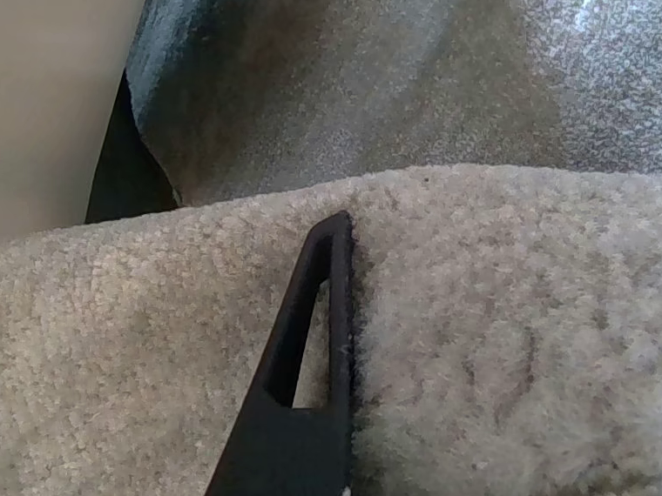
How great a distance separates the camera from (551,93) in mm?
225

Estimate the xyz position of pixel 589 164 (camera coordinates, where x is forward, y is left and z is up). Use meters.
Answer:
(0.219, -0.102, 0.033)

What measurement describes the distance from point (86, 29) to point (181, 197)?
0.235 m

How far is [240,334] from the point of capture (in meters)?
0.143

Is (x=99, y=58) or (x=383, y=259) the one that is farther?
(x=99, y=58)

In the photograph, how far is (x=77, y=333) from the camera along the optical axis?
15.9 cm

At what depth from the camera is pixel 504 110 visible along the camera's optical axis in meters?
0.239

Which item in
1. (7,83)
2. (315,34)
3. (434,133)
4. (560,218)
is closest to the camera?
(560,218)

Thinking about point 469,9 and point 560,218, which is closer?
point 560,218

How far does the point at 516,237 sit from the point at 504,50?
5.76 inches

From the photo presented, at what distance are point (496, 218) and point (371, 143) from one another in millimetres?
180

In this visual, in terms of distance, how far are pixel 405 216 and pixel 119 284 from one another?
80mm

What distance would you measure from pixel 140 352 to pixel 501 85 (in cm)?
18.0

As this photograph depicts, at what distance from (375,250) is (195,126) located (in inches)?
12.80

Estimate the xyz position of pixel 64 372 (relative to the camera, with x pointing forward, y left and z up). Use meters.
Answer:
(0.159, 0.074, -0.035)

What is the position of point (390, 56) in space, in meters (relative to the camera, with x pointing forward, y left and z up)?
(0.282, -0.030, 0.096)

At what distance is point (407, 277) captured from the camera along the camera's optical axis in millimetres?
126

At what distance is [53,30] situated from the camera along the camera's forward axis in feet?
0.693

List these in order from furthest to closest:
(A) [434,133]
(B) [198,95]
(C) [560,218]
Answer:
(B) [198,95] > (A) [434,133] > (C) [560,218]

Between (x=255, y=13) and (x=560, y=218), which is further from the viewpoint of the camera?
(x=255, y=13)

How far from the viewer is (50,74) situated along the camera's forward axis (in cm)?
22.4

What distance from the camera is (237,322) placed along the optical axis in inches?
5.65

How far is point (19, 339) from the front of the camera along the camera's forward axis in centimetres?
16.5
